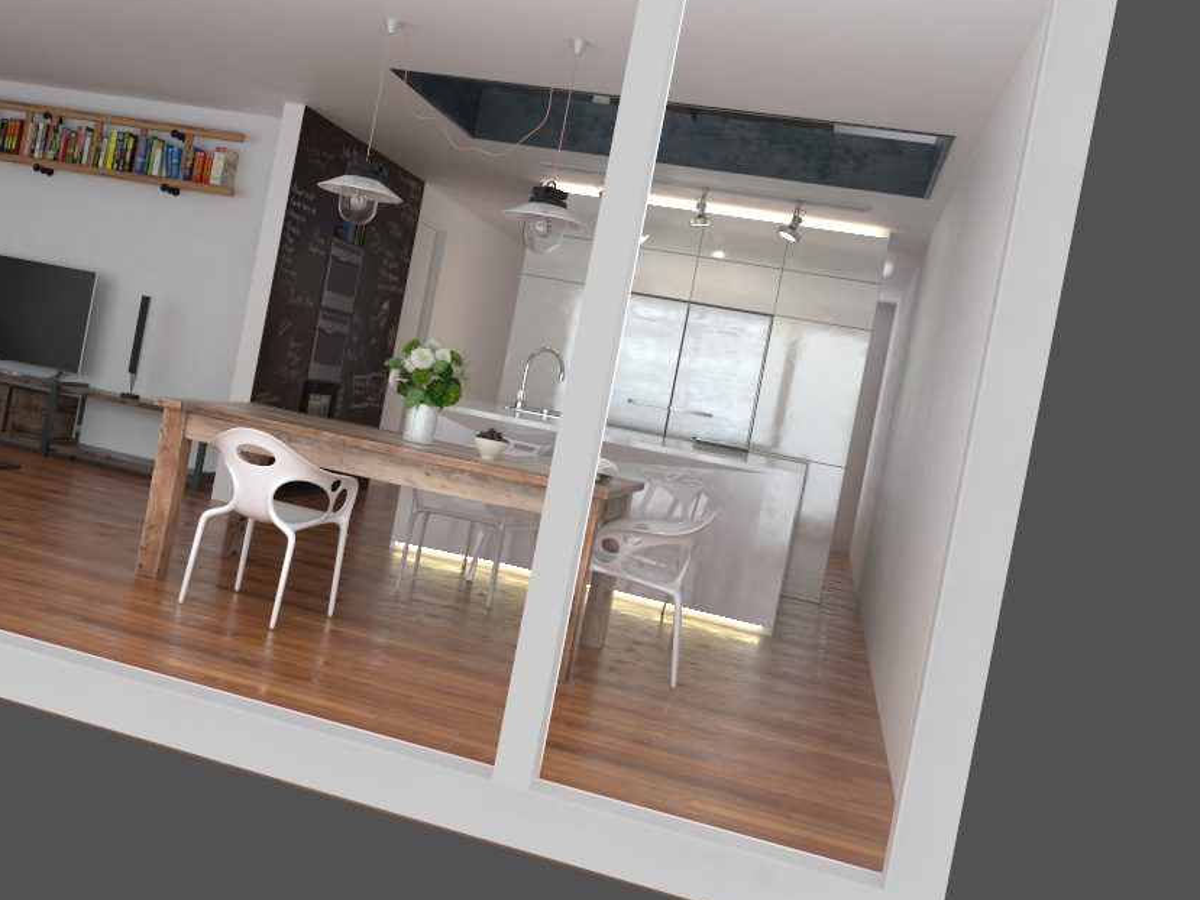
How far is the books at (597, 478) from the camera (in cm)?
514.6
